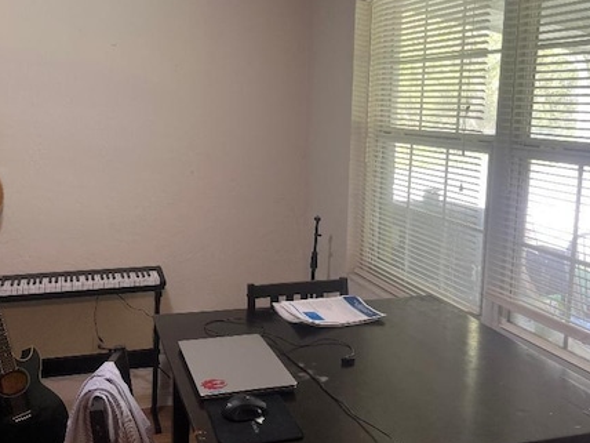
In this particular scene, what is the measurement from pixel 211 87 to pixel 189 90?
115 mm

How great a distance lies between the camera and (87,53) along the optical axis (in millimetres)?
2901

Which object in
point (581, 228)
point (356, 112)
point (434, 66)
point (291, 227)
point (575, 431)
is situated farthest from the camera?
point (291, 227)

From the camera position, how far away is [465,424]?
142cm

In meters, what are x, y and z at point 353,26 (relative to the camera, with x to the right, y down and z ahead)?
(0.26, -0.88, 2.82)

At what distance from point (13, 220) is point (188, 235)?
2.78 ft

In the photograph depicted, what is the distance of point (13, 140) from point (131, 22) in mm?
788

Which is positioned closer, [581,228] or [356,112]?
[581,228]

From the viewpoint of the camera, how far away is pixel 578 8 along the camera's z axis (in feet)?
5.76

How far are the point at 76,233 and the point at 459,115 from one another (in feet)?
6.15

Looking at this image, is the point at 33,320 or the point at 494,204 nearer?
the point at 494,204

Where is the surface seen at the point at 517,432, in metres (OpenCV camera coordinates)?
(0.48, 0.45, 1.39)

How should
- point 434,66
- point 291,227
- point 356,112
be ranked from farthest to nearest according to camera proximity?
point 291,227
point 356,112
point 434,66

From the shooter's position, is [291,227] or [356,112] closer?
[356,112]

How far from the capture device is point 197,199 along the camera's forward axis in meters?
3.22

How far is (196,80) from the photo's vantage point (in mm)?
3111

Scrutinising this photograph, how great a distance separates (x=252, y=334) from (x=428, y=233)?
3.05 ft

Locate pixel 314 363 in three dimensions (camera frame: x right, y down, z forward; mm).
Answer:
(53, 385, 1720)

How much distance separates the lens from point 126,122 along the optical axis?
3023mm

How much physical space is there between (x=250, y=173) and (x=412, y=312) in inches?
55.2

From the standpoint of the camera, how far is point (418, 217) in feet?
8.36

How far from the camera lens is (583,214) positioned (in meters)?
1.79

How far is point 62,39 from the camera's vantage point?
112 inches
